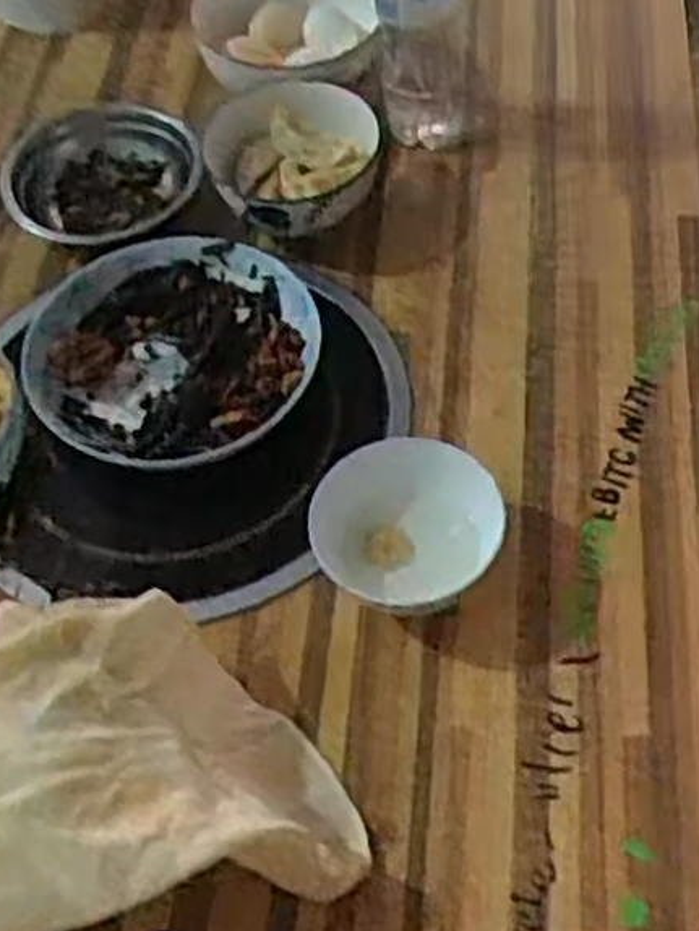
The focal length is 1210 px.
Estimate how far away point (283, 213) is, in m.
0.879
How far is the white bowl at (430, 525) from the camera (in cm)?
74.3
